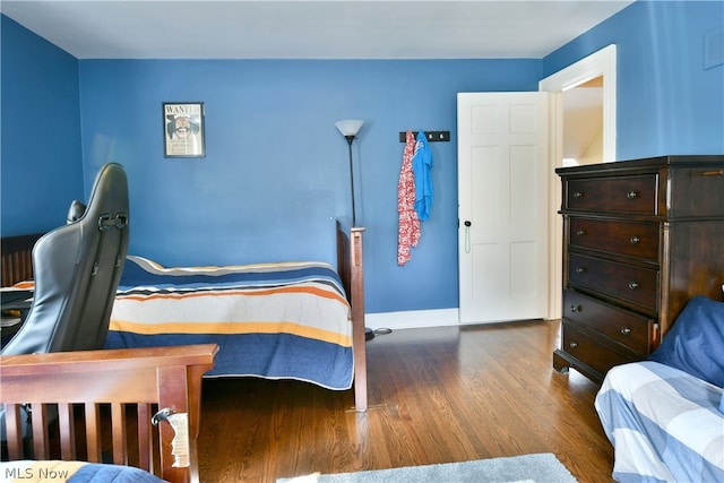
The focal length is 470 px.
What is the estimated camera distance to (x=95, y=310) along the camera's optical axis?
143cm

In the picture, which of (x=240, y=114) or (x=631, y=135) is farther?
(x=240, y=114)

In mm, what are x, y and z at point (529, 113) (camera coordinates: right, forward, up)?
(1444, 4066, 1099)

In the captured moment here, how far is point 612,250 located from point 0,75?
3737 millimetres

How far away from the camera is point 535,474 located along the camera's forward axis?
190 centimetres

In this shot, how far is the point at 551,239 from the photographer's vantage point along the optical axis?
4.22m

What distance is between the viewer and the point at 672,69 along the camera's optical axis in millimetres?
2721

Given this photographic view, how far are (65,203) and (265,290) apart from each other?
79.6 inches

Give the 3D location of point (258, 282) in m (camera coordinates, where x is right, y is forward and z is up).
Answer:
(-0.68, 3.09, -0.27)

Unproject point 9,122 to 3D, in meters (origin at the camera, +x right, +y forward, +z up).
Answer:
(-2.25, 3.03, 0.76)

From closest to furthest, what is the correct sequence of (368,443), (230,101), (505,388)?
(368,443), (505,388), (230,101)

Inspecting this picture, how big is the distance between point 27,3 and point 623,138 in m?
3.82

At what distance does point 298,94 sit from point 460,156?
1.48m

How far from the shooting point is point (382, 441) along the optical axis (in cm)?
222

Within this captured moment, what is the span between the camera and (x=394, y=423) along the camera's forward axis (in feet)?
7.84

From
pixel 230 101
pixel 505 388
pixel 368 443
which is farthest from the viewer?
pixel 230 101

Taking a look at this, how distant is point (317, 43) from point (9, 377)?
10.2ft

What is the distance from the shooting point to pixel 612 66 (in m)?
3.21

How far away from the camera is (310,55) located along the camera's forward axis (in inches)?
154

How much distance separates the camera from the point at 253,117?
4.01 meters

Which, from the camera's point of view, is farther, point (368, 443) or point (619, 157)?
point (619, 157)

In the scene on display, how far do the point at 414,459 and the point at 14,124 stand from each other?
3181 millimetres

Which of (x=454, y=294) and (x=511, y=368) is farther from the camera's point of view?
(x=454, y=294)
